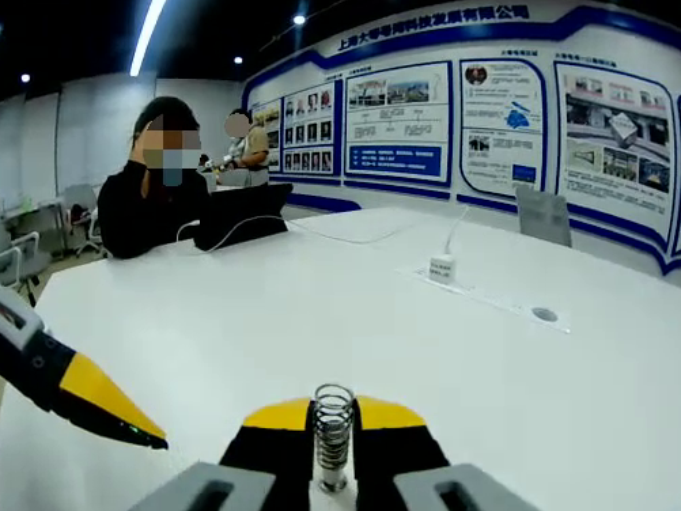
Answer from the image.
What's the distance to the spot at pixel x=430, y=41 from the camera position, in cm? 183.2
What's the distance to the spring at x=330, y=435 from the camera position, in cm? 10.3
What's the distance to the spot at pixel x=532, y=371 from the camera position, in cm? 21.2
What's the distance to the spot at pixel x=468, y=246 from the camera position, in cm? 62.8
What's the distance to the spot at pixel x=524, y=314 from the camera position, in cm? 32.0
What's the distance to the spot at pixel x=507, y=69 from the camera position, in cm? 148.6
